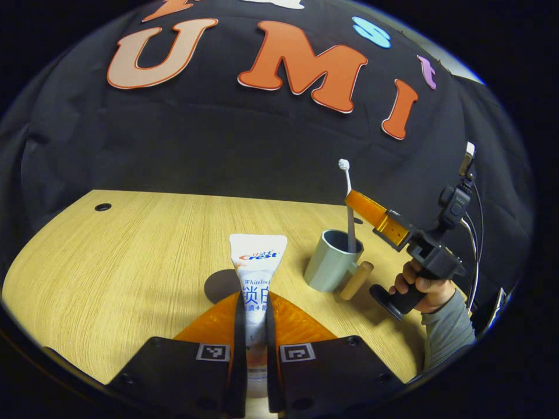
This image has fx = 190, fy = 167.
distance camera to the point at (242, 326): 3 inches
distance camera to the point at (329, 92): 18 inches
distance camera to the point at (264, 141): 21 inches
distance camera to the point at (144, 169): 18 inches
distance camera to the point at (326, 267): 12 inches
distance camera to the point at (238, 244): 5 inches
